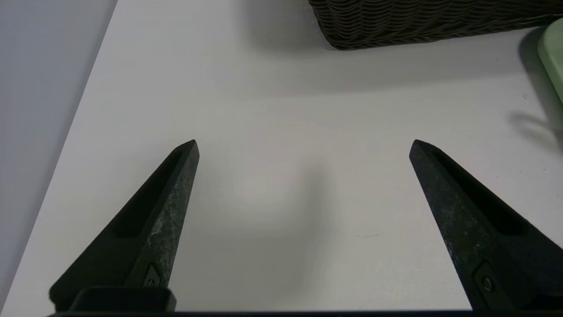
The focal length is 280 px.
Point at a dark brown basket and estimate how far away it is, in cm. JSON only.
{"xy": [360, 23], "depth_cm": 22.6}
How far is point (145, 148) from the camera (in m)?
0.257
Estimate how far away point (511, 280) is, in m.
0.066
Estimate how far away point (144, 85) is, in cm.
28.9
